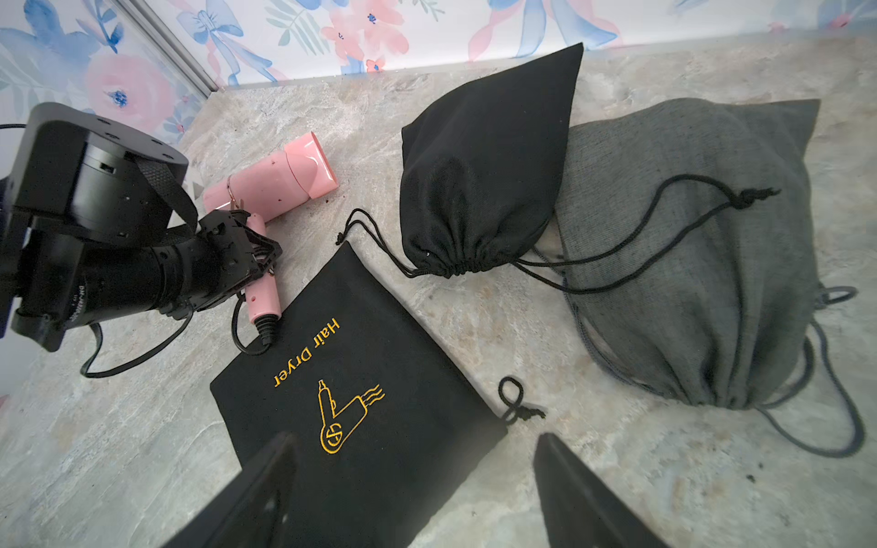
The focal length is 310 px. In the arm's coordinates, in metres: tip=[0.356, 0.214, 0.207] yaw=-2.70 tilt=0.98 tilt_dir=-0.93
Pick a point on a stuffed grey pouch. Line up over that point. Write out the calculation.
Stuffed grey pouch: pixel (688, 246)
Spot straight below the gripper: (486, 450)
Offset right in the image ≈ 0.162 m
Offset up in the image ≈ 0.121 m
Image right, in the arm's axes = (cos(yaw), sin(yaw)) = (cos(-2.70), sin(-2.70)) = (-0.904, -0.427)
Image up, in the arm's axes = (-sin(yaw), cos(yaw)) = (0.427, -0.904)
Move = offset right × image right + offset up × image up = 0.162 × (-0.904, -0.427) + 0.121 × (0.427, -0.904) = (-0.095, -0.179) m
Goal = tip + move = (0.356, 0.214) + (-0.095, -0.179) = (0.261, 0.035) m
Length of the move = √((-0.095)² + (-0.179)²) = 0.203 m
Lined up before moving (within 0.02 m)? 0.203 ≥ 0.02, so no
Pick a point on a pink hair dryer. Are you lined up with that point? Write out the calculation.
Pink hair dryer: pixel (280, 180)
Spot straight below the gripper: (486, 450)
Offset right in the image ≈ -0.215 m
Offset up in the image ≈ 0.273 m
Image right, in the arm's axes = (cos(yaw), sin(yaw)) = (cos(-2.70), sin(-2.70)) = (-0.904, -0.427)
Image up, in the arm's axes = (-sin(yaw), cos(yaw)) = (0.427, -0.904)
Move = offset right × image right + offset up × image up = -0.215 × (-0.904, -0.427) + 0.273 × (0.427, -0.904) = (0.311, -0.155) m
Goal = tip + move = (0.356, 0.214) + (0.311, -0.155) = (0.667, 0.059) m
Length of the move = √(0.311² + (-0.155)²) = 0.347 m
Lined up (within 0.02 m)? 0.347 ≥ 0.02, so no
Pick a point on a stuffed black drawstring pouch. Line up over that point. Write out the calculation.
Stuffed black drawstring pouch: pixel (484, 176)
Spot straight below the gripper: (486, 450)
Offset right in the image ≈ 0.027 m
Offset up in the image ≈ 0.195 m
Image right, in the arm's axes = (cos(yaw), sin(yaw)) = (cos(-2.70), sin(-2.70)) = (-0.904, -0.427)
Image up, in the arm's axes = (-sin(yaw), cos(yaw)) = (0.427, -0.904)
Move = offset right × image right + offset up × image up = 0.027 × (-0.904, -0.427) + 0.195 × (0.427, -0.904) = (0.059, -0.188) m
Goal = tip + move = (0.356, 0.214) + (0.059, -0.188) = (0.415, 0.026) m
Length of the move = √(0.059² + (-0.188)²) = 0.197 m
Lined up before moving (within 0.02 m)? 0.197 ≥ 0.02, so no
